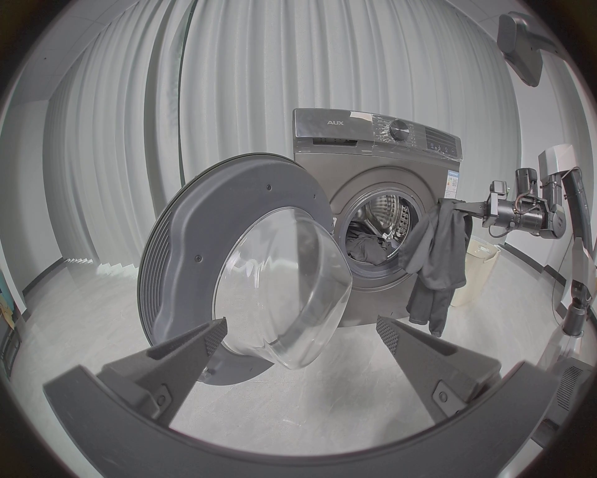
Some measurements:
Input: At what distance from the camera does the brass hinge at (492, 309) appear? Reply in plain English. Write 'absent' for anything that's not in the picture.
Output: absent
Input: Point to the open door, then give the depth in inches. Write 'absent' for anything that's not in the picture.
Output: (243, 261), 7.7 inches
